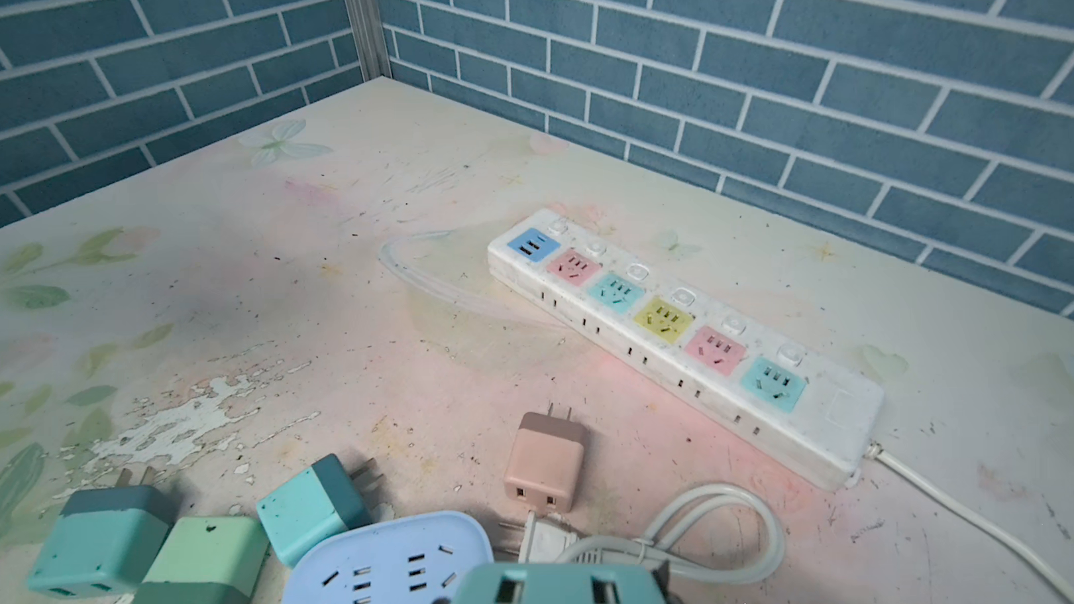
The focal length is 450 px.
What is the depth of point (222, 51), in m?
0.522
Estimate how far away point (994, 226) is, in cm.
41.8
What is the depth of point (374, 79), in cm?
70.9
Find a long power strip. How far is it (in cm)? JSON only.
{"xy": [788, 400], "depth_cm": 28.9}
